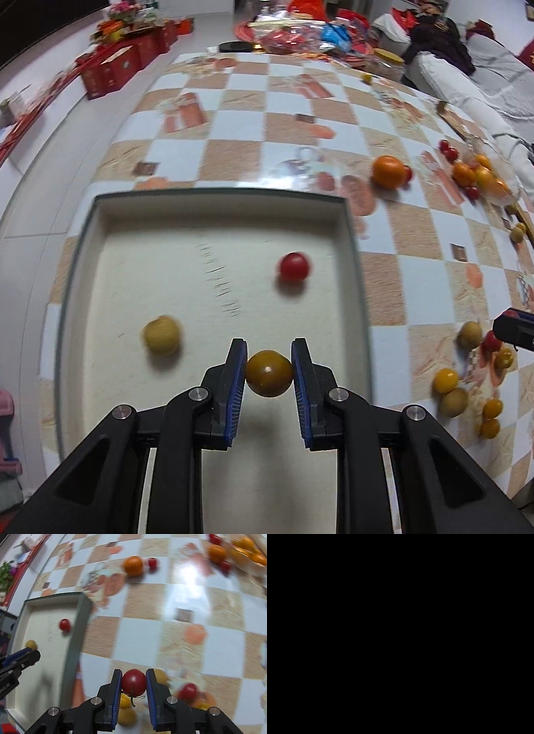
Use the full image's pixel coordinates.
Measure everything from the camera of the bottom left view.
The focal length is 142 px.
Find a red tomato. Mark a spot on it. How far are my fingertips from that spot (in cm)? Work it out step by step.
Where the fingertips would meet: pixel (134, 676), depth ≈ 12.9 cm
Red tomato: pixel (134, 682), depth ≈ 10.3 cm
Ahead = object depth − fingertip depth = 10.3 − 12.9 = -2.6 cm
Right of the fingertips ≈ 0.0 cm
Down from the fingertips ≈ -0.3 cm
Straight-line distance = √(ahead² + right² + down²) = √((-2.6)² + 0.0² + (-0.3)²) = 2.6 cm
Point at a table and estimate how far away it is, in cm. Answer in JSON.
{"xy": [182, 601], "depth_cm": 19.5}
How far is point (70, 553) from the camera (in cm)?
32.7
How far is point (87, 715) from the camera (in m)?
0.061
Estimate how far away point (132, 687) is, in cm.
10.2
